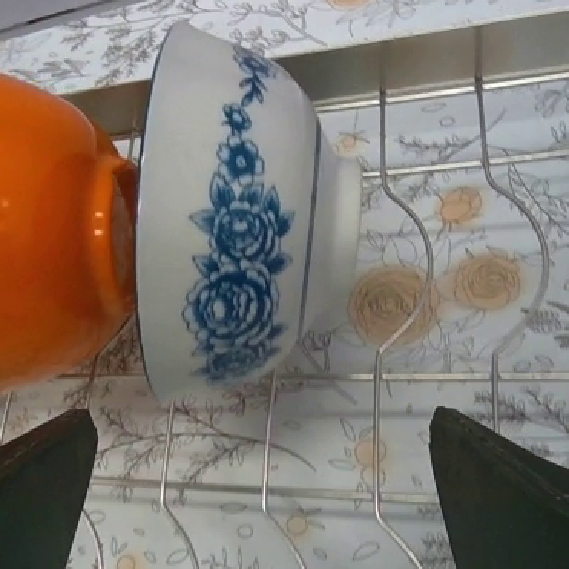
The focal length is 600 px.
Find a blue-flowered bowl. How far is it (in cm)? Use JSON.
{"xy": [250, 203], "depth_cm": 14.8}
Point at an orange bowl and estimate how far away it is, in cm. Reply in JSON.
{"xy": [5, 217], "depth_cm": 17.4}
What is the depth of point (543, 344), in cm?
24.0
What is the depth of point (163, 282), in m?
0.15
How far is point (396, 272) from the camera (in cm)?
27.0
